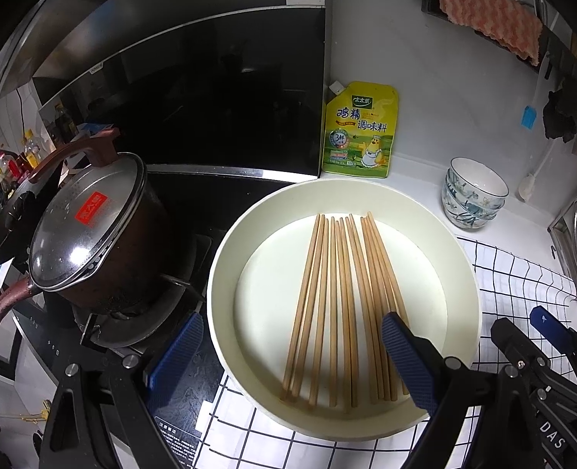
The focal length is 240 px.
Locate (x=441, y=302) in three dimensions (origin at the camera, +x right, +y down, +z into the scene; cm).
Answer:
(19.4, 8.4, 24.5)

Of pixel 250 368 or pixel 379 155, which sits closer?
pixel 250 368

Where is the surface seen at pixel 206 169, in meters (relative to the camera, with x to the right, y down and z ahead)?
(-0.165, -0.132, 0.442)

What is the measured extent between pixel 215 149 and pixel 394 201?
322mm

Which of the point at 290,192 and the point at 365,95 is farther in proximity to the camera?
the point at 365,95

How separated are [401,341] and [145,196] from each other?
0.786 ft

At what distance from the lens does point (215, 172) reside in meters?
0.44

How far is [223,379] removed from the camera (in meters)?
0.22

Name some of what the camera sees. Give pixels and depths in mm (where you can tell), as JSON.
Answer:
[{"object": "white dish", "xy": [231, 260], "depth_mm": 253}, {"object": "black hob", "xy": [200, 206], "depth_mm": 386}, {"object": "checked cloth", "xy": [516, 275]}, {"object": "pouch", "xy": [360, 131], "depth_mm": 373}, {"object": "dark pot", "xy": [100, 237], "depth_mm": 153}]

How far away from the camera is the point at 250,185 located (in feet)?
1.35

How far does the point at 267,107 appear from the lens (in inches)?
12.64

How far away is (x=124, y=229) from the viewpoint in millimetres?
171

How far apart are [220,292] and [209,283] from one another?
2.2 cm

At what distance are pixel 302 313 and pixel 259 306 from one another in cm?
4.9

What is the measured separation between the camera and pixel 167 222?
265 millimetres

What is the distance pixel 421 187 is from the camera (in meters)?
0.41

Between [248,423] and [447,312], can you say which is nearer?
[248,423]

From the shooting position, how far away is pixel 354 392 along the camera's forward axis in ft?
0.63
